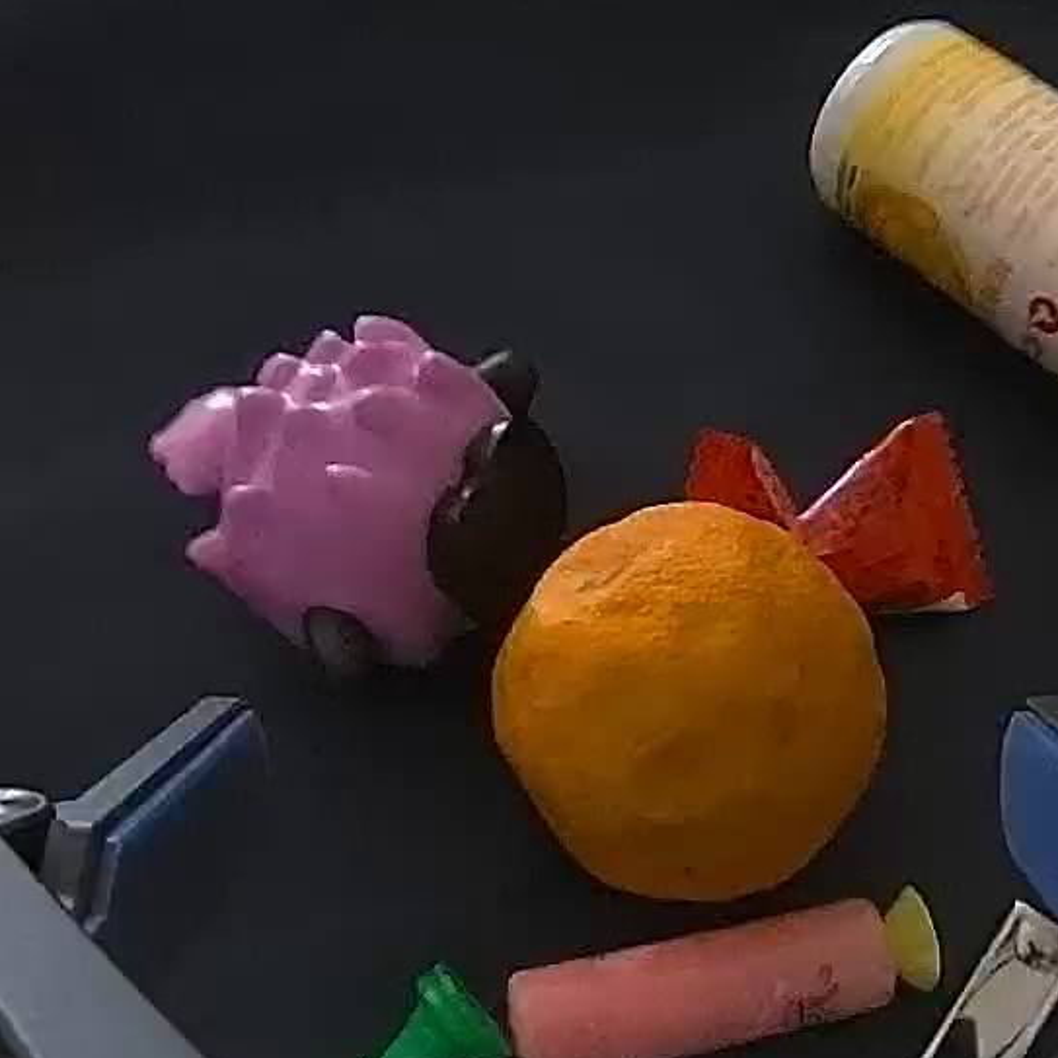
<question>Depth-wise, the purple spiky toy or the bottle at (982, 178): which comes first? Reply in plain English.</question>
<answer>That's the purple spiky toy.</answer>
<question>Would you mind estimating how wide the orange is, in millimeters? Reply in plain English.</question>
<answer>54 millimeters</answer>
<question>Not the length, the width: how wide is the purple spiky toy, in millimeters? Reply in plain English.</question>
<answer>Best guess: 54 millimeters.</answer>
